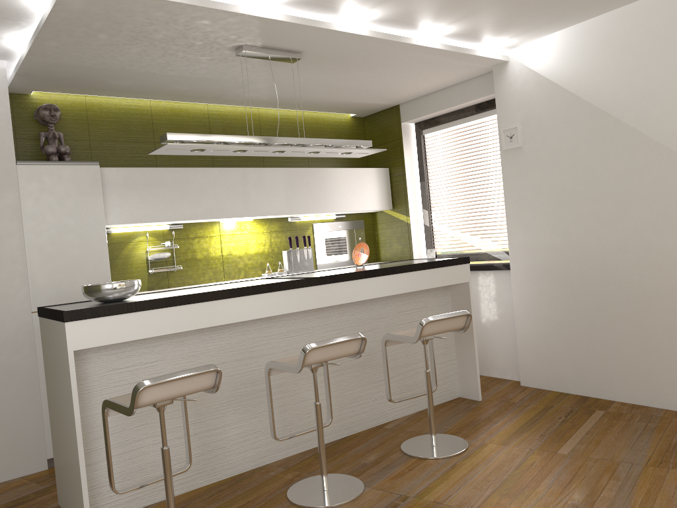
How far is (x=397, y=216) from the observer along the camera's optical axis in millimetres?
6102

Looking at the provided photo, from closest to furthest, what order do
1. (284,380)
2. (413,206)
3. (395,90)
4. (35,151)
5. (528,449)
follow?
(528,449), (284,380), (35,151), (395,90), (413,206)

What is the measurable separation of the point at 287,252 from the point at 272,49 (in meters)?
2.12

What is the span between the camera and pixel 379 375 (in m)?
4.25

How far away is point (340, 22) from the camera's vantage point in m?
3.79

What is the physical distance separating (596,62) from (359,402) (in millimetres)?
2933

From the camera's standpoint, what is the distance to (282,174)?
5.33 m

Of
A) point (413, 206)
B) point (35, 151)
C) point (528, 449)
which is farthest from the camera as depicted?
point (413, 206)

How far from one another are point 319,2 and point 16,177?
7.55ft

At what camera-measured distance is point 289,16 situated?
348 cm

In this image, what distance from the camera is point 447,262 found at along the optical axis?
443 centimetres

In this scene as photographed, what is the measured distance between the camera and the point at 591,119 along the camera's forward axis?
4.23 metres

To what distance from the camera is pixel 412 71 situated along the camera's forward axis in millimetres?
4778

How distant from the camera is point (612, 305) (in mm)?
4223

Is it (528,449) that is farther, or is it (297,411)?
(297,411)

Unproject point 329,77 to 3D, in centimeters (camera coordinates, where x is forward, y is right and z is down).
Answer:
(470, -7, -142)

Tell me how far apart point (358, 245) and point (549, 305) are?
5.19 ft

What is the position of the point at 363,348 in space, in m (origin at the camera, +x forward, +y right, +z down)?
(3.12, 0.13, 0.50)

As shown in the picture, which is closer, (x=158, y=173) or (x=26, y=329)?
(x=26, y=329)

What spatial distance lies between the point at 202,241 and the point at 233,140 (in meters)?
1.69

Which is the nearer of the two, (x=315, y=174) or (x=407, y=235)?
(x=315, y=174)

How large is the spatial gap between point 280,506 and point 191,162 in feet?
10.3

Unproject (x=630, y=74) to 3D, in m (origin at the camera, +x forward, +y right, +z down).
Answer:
(3.98, 1.98, -1.22)
